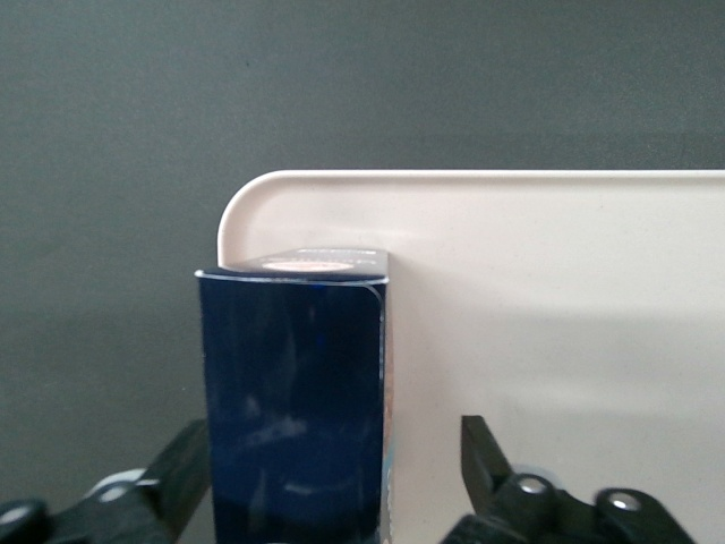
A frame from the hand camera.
The distance from the cookie box at (x=293, y=397) to the spot at pixel (x=139, y=135) is 18.2 centimetres.
The distance from the camera to the spot at pixel (x=139, y=135) is 21.7 centimetres.
Looking at the spot at pixel (x=159, y=373) and the cookie box at (x=293, y=397), what sits nearer the lens is the cookie box at (x=293, y=397).
From the lens, the spot at pixel (x=617, y=166) is about 20.5 centimetres away.
As the crow flies, the spot at pixel (x=282, y=81) to the spot at pixel (x=77, y=441) is 21.8 centimetres.
The spot at pixel (x=40, y=189) lies at roughly 22.3 centimetres from the camera.
In camera coordinates, the spot at pixel (x=77, y=441) has a depth of 23.5 centimetres.
The photo places the spot at pixel (x=282, y=81) at a depth of 21.0 centimetres.
